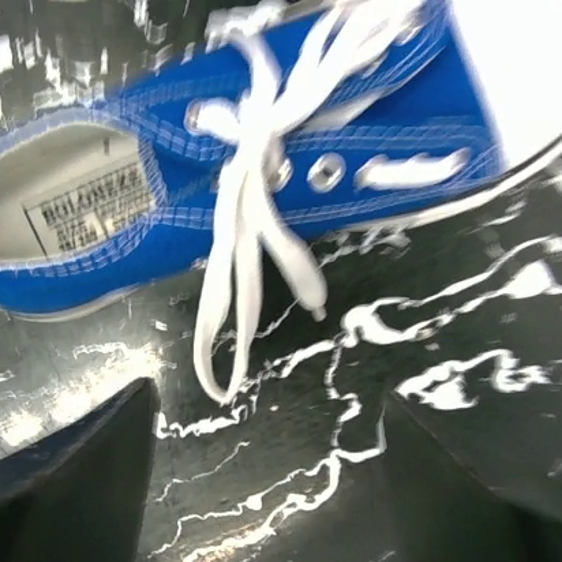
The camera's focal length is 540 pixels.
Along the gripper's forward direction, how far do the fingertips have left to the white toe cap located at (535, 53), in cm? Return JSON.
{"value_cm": 11.4}
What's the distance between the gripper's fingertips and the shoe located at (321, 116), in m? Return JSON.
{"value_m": 0.093}
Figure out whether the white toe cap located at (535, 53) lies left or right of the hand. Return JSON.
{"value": "right"}
